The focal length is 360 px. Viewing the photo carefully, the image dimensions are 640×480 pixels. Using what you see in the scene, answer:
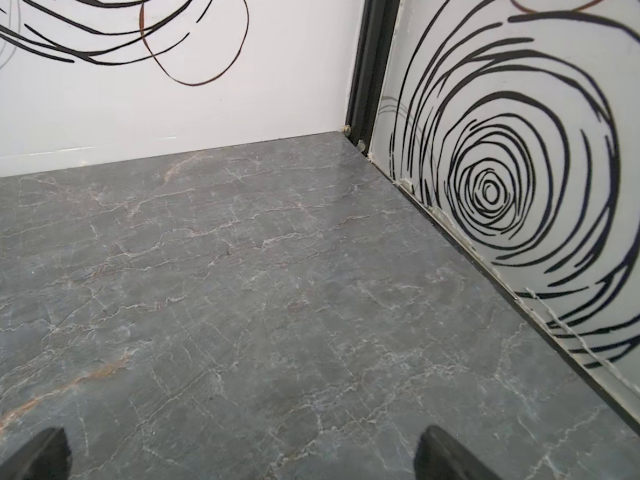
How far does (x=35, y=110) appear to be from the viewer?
1.191 feet

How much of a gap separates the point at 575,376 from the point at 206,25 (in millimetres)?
458

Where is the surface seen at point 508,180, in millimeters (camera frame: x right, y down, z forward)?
(155, -48, 352)

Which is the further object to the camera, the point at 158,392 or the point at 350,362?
the point at 350,362

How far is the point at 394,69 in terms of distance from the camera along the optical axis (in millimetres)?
466

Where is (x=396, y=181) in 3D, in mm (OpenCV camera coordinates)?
(93, -71, 500)

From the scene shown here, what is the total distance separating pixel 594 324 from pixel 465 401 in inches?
5.35

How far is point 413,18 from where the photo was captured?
42.4 cm

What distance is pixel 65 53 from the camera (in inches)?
13.99

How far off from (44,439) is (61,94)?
431 mm

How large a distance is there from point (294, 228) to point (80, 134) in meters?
0.30

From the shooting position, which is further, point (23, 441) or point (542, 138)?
point (542, 138)

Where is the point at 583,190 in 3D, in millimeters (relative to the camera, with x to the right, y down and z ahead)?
(178, -33, 298)

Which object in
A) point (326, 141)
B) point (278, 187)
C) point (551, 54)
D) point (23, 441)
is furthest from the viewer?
point (326, 141)

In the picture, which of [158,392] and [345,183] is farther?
[345,183]

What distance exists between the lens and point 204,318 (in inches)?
9.74

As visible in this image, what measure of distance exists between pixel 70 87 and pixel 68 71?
1.6 cm

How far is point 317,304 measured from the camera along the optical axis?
0.27 metres

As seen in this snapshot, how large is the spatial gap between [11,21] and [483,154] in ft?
1.61

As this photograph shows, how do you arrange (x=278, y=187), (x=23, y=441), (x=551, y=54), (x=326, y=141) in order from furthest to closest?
(x=326, y=141) > (x=278, y=187) > (x=551, y=54) > (x=23, y=441)

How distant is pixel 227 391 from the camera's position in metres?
0.21

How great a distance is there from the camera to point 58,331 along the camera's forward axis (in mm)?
220

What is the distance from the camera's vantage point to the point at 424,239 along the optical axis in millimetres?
340
